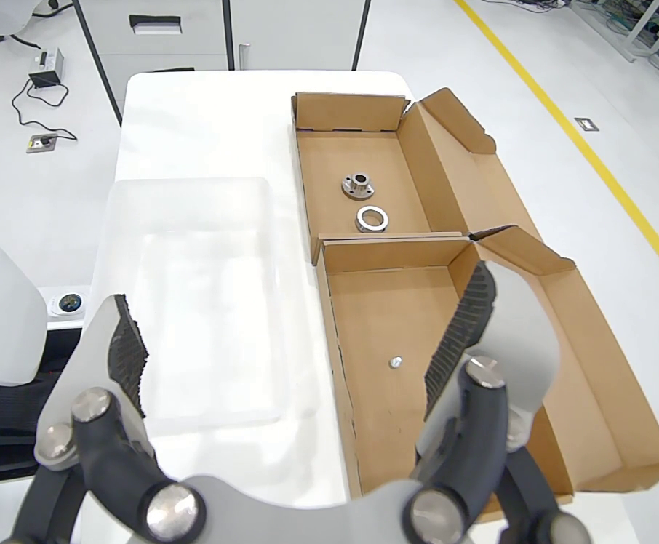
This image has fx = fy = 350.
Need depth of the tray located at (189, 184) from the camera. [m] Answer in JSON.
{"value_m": 0.447}

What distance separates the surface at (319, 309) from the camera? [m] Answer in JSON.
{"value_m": 0.475}

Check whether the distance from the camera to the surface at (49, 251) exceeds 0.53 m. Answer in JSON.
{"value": true}

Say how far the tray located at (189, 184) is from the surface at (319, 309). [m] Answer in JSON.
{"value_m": 0.236}

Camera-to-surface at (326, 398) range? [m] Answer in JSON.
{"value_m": 0.417}

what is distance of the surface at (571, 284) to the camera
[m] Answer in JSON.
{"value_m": 0.595}

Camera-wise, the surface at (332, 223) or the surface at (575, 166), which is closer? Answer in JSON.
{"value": "surface at (332, 223)"}

